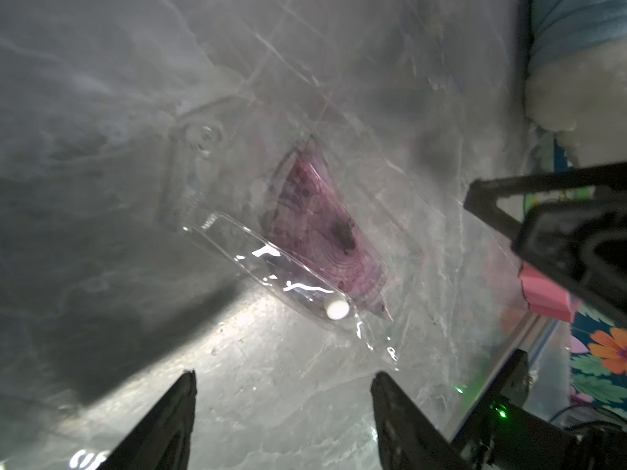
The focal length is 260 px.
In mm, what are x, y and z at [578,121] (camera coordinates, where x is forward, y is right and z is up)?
(270, 245, 99)

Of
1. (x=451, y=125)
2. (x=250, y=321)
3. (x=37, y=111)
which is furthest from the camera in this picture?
(x=451, y=125)

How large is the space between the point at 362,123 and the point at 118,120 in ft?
0.42

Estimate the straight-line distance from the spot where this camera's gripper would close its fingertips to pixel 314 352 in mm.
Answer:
68

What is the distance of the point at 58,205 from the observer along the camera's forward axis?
0.08m

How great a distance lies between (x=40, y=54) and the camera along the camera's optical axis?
7.8 centimetres

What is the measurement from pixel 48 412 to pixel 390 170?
0.676ft

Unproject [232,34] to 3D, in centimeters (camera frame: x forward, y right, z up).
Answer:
(11.5, -3.6, 8.4)

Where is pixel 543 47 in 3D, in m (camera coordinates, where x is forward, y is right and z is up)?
(0.276, 0.219, 0.169)

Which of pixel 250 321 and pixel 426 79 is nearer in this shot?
pixel 250 321

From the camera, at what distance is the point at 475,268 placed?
27.9 centimetres

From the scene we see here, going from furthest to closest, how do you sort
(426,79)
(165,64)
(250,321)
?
(426,79) > (250,321) > (165,64)

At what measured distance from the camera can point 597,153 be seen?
0.27m

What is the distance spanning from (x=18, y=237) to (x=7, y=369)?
0.04 metres

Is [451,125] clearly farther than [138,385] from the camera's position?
Yes

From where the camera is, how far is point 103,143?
9.0 cm

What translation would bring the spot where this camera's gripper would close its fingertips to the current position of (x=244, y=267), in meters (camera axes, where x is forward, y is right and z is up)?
(0.033, -0.026, 0.036)

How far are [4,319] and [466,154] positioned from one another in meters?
0.31

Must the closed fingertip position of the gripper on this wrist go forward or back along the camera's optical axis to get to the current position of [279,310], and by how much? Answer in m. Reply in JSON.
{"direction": "forward", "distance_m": 0.047}

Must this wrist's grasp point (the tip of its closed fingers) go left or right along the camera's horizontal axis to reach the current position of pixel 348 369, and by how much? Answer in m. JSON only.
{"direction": "right", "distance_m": 0.032}

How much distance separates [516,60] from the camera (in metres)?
0.30

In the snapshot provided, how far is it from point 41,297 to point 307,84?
0.14m

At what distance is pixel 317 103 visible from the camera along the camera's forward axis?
145 millimetres

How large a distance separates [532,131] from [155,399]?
0.44m

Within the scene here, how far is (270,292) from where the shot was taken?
137 mm

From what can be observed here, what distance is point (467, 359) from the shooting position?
0.946 feet

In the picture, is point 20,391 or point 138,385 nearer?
point 20,391
